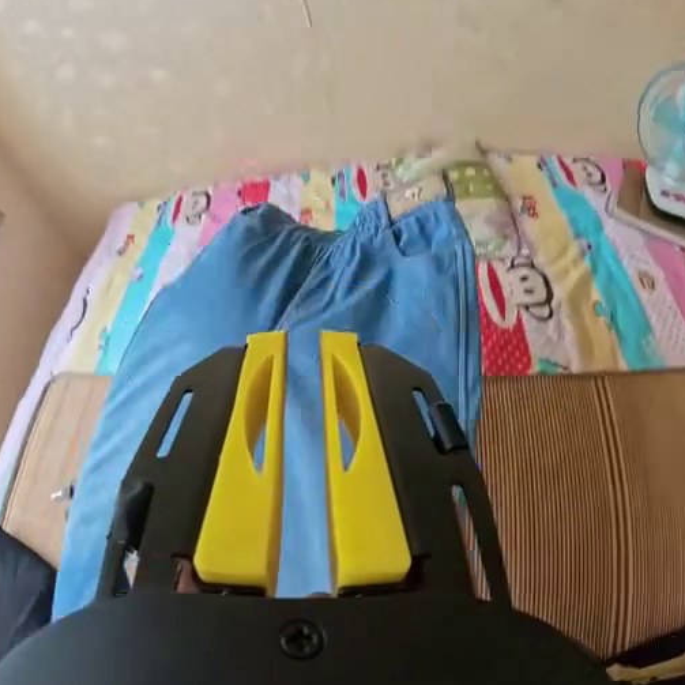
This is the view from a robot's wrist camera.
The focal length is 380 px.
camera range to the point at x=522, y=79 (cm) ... 95
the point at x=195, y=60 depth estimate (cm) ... 95
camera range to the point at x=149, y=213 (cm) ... 132
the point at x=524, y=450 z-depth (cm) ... 67
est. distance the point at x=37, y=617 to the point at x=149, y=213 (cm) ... 137
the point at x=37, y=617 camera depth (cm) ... 51
